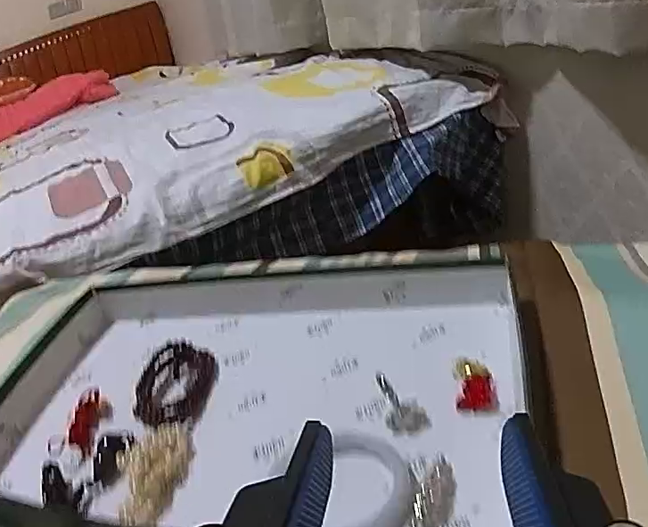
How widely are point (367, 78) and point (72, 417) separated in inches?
32.73

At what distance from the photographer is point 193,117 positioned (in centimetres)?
94.9

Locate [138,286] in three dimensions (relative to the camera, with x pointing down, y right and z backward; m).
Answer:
(0.016, -0.148, -0.416)

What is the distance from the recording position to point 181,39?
2.47 meters

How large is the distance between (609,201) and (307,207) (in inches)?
19.84

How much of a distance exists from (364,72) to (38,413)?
86.7 cm

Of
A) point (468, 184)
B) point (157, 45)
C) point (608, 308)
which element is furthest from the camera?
point (157, 45)

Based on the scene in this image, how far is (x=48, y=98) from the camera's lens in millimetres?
1956

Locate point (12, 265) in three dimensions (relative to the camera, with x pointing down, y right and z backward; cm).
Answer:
(-0.5, -40.9, -63.1)

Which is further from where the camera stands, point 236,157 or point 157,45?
point 157,45

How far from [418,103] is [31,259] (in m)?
0.64

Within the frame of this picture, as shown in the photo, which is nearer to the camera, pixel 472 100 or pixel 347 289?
pixel 347 289

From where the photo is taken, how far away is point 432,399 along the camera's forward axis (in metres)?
0.28

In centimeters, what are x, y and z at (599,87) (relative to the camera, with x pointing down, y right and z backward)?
(-28.9, 42.5, -75.8)

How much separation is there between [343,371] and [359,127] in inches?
23.24

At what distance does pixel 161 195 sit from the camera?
0.75m

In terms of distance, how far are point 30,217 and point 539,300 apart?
69.7 centimetres

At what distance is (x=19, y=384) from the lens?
33.6 cm

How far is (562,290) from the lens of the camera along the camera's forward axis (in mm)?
336

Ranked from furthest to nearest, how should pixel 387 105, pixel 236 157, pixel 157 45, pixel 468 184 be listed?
1. pixel 157 45
2. pixel 468 184
3. pixel 387 105
4. pixel 236 157

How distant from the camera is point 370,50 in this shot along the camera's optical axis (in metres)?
1.15

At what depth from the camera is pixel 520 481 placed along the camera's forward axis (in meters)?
0.09

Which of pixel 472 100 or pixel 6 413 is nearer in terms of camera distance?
pixel 6 413
